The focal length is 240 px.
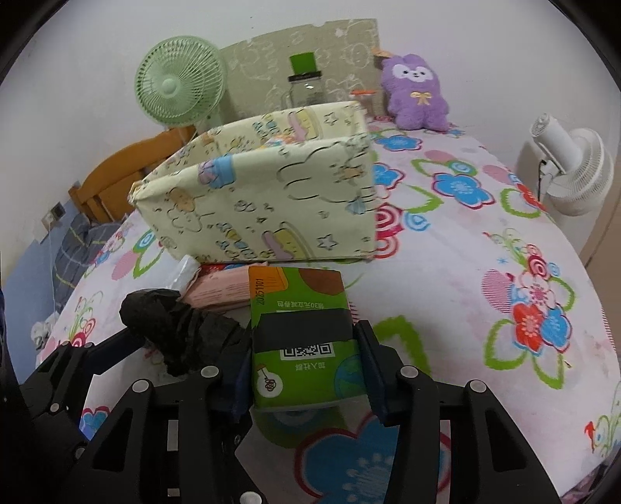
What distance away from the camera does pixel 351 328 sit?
10.7 centimetres

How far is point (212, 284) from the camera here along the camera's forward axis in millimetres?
185

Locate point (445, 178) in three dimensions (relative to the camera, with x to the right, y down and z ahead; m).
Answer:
(0.170, -0.108, 0.247)

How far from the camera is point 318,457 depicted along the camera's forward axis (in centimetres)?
9.5

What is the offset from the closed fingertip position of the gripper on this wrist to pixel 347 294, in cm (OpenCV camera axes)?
(2.6, -1.6, 3.6)

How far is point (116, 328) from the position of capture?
186mm

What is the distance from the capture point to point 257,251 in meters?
0.188

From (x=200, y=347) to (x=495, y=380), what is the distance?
175 millimetres

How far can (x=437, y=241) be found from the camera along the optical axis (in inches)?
7.13

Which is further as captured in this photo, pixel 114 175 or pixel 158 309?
pixel 114 175

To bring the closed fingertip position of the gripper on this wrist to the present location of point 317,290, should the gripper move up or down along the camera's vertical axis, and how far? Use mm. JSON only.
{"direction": "up", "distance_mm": 24}

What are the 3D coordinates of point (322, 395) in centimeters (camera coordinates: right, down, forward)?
(0.5, 5.1, 8.3)

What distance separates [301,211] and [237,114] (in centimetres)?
59.2

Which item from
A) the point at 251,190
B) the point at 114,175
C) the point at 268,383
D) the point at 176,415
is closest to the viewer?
the point at 176,415

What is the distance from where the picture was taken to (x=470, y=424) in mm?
47

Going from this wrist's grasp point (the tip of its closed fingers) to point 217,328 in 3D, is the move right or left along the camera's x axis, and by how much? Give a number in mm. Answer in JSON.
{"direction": "left", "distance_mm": 54}

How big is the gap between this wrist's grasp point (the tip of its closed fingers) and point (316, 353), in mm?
35

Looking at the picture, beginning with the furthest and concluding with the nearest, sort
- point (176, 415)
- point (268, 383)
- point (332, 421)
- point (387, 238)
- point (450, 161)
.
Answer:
point (450, 161) > point (387, 238) > point (332, 421) > point (268, 383) > point (176, 415)

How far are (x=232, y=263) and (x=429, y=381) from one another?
0.611ft

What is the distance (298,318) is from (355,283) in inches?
3.03

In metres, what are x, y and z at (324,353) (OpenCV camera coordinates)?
(0.007, 0.037, 0.095)

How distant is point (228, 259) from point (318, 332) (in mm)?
130

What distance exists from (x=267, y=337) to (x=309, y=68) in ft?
1.628

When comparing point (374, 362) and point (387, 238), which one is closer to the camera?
point (374, 362)

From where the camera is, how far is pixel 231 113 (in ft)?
1.811

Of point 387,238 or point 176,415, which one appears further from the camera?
point 387,238

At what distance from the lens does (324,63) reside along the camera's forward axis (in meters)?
0.429
